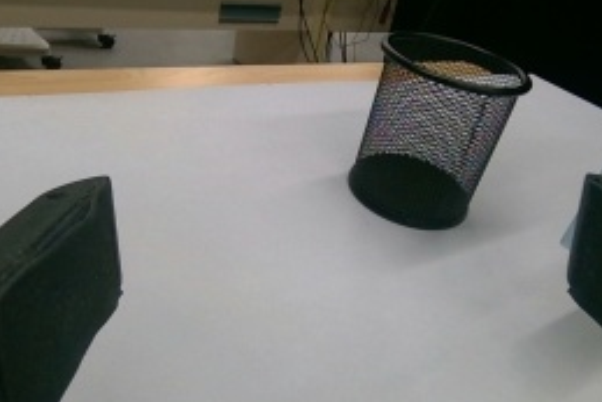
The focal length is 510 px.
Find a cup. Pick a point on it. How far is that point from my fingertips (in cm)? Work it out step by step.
Where the fingertips would meet: at (331, 201), depth ≈ 11.4 cm
Cup: at (449, 87), depth ≈ 26.5 cm
Forward = object depth - fingertip depth = 26.5 - 11.4 = 15.1 cm
Right of the fingertips ≈ 7.5 cm
Down from the fingertips ≈ -5.0 cm
Distance = √(forward² + right² + down²) = √(15.1² + 7.5² + (-5.0)²) = 17.6 cm
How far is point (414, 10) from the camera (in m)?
1.554
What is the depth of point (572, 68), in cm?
105.6
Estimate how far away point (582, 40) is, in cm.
103.6
